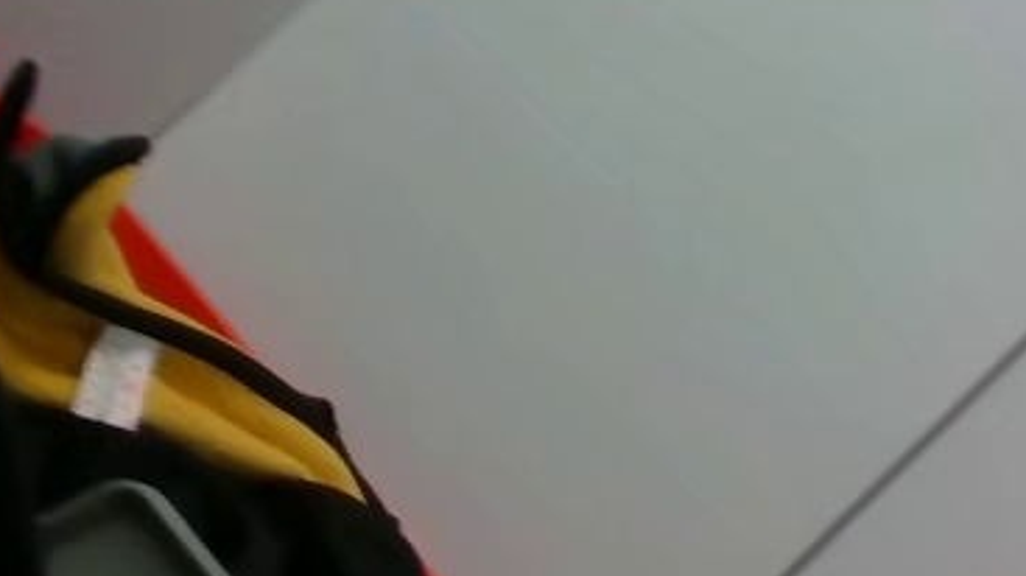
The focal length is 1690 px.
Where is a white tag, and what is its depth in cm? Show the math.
Pixel: (121, 362)
Edges: (103, 420), (130, 332)
Apparent size = √((130 - 103)² + (420 - 332)²) = 92 px
Real size ≈ 3.0 cm
Depth = focal length × real size / apparent size = 1690 × 3.0 / 92 = 55.1 cm
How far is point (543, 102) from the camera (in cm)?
77.7
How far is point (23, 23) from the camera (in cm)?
76.1
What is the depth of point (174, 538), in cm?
46.3
